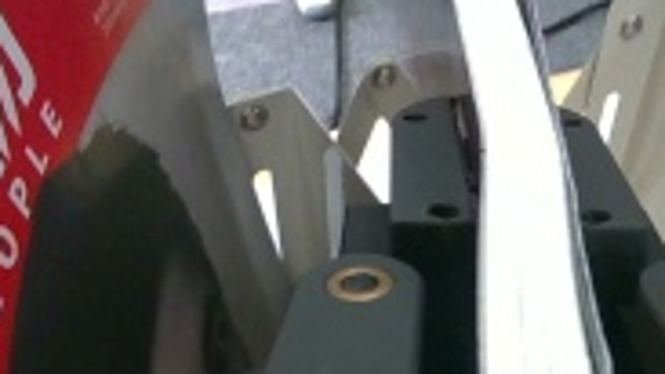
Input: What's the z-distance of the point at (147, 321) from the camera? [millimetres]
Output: 175 millimetres
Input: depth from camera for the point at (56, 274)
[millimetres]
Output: 142 millimetres
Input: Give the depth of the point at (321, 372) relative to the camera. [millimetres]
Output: 65 millimetres
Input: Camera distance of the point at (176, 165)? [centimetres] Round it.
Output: 20 centimetres
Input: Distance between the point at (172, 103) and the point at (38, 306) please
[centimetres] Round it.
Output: 8 centimetres
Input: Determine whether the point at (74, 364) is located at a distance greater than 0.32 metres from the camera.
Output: no
